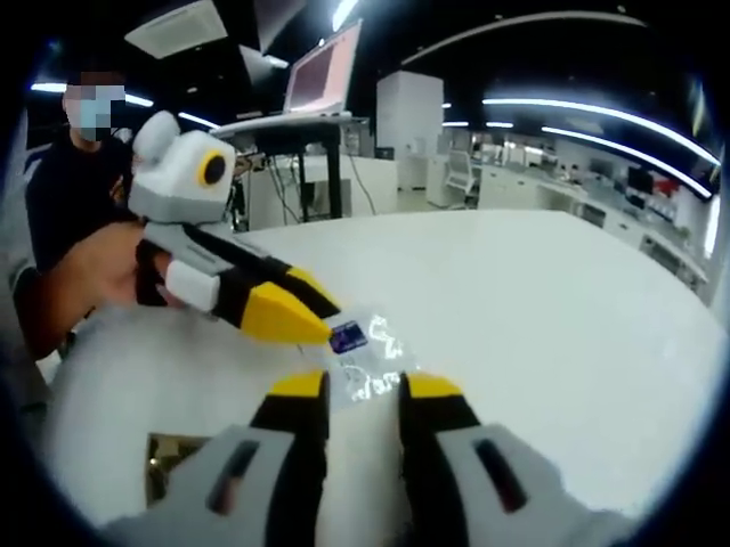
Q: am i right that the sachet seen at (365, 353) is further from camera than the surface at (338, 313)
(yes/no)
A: no
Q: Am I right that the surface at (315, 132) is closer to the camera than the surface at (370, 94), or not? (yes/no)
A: yes
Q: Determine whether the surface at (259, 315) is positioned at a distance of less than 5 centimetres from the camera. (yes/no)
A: no
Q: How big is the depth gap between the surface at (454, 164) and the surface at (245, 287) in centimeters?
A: around 273.6 centimetres
